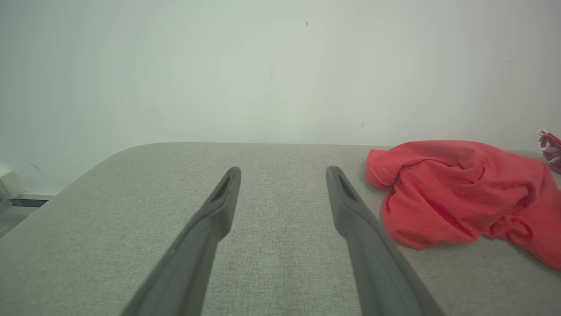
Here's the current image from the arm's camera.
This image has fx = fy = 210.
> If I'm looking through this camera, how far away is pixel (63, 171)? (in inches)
26.3 in
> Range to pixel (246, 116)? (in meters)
0.602 m
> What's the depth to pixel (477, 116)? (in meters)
0.617 m
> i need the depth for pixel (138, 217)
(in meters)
0.257 m
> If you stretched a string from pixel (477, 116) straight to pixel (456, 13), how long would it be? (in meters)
0.302 m
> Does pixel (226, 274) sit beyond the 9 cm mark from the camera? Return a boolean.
true
